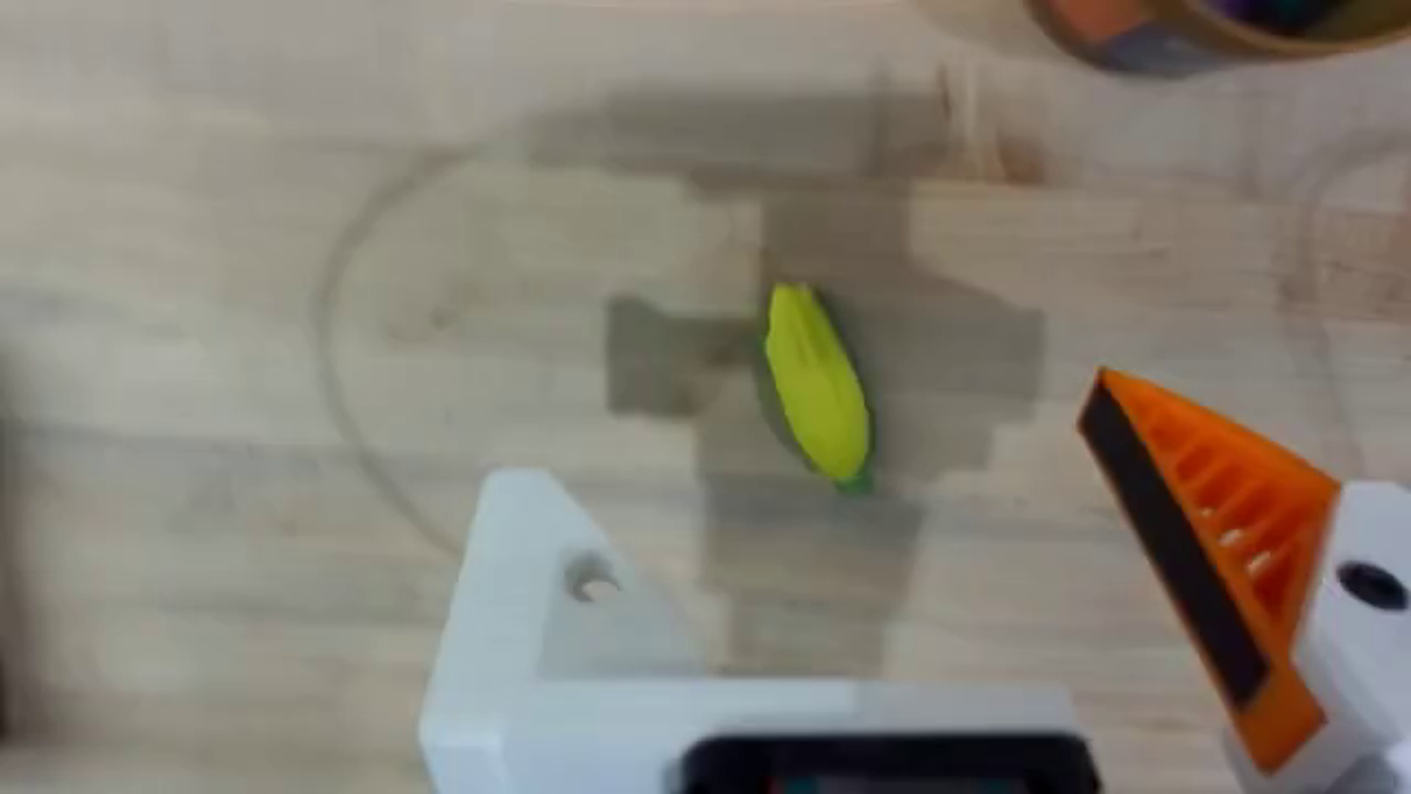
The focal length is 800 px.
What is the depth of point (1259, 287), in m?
0.349
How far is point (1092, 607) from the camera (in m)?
0.371
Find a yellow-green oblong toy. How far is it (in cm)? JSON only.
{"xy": [816, 387], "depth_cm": 32.2}
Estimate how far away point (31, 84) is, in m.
0.338
